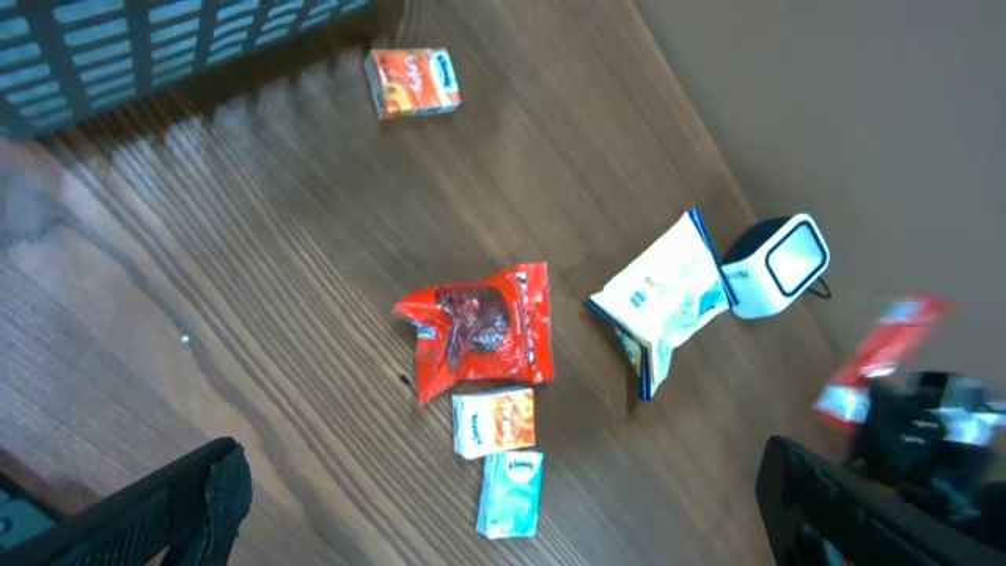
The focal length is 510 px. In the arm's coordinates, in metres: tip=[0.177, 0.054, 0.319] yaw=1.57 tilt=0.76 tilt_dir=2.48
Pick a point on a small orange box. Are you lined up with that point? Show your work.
Small orange box: pixel (411, 73)
Where the gripper would land if lowered vertically: (277, 371)
Offset right in the picture ≈ 0.088 m
Offset up in the picture ≈ 0.253 m
Picture right, in the arm's axes = (cos(yaw), sin(yaw)) = (cos(1.57), sin(1.57)) = (0.001, 1.000)
Picture up, in the arm's axes = (-sin(yaw), cos(yaw)) = (-1.000, 0.001)
Move = offset right * picture right + offset up * picture up = 0.088 * (0.001, 1.000) + 0.253 * (-1.000, 0.001) = (-0.253, 0.088) m
Target = tip + move = (0.177, 0.054) + (-0.253, 0.088) = (-0.076, 0.142) m
Length of the move = sqrt((-0.253)^2 + 0.088^2) = 0.268 m
Lined up (within 0.02 m)? 0.268 >= 0.02, so no
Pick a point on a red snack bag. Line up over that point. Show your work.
Red snack bag: pixel (483, 319)
Where the gripper would land if lowered vertically: (277, 371)
Offset right in the picture ≈ 0.151 m
Offset up in the picture ≈ 0.043 m
Picture right, in the arm's axes = (cos(yaw), sin(yaw)) = (cos(1.57), sin(1.57)) = (0.001, 1.000)
Picture up, in the arm's axes = (-sin(yaw), cos(yaw)) = (-1.000, 0.001)
Move = offset right * picture right + offset up * picture up = 0.151 * (0.001, 1.000) + 0.043 * (-1.000, 0.001) = (-0.043, 0.151) m
Target = tip + move = (0.177, 0.054) + (-0.043, 0.151) = (0.134, 0.205) m
Length of the move = sqrt((-0.043)^2 + 0.151^2) = 0.157 m
Already lined up (within 0.02 m)? 0.157 >= 0.02, so no
